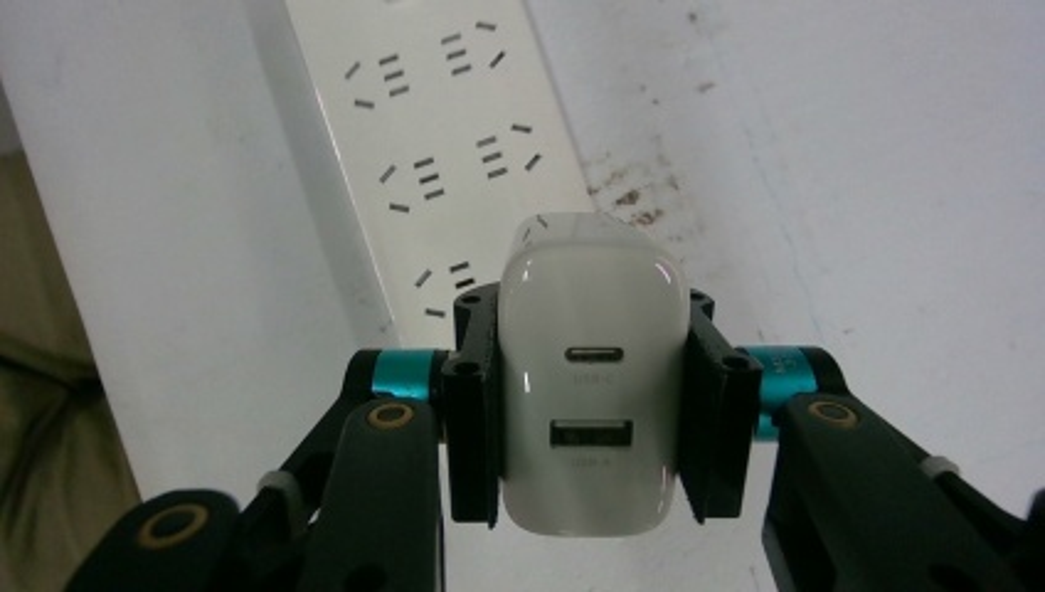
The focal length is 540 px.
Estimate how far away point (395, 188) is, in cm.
20.3
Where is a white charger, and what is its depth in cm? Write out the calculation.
Pixel: (592, 304)
Edge pixels: (504, 374), (681, 374)
Span in the image = 681 − 504 = 177 px
Real span ≈ 2.8 cm
Distance from the camera = focal length × real span ÷ span in the image = 540 × 2.8 ÷ 177 = 8.5 cm
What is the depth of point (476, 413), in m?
0.078
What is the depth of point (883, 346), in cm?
23.4
